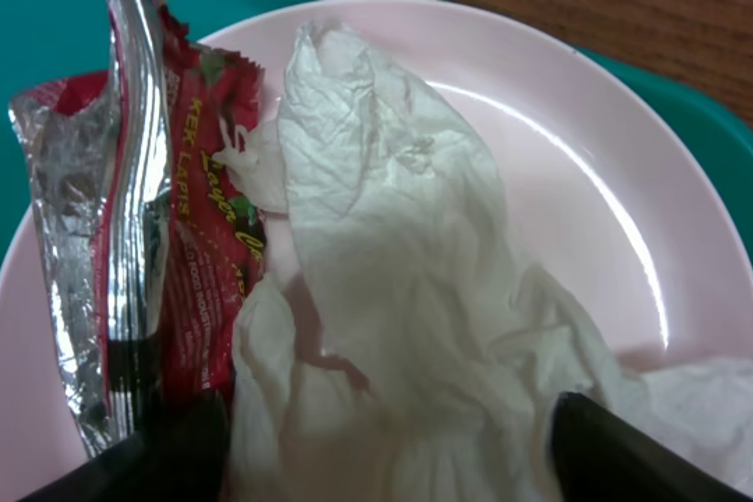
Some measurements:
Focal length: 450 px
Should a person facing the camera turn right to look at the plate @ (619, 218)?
No
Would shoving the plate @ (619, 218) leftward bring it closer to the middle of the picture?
Yes
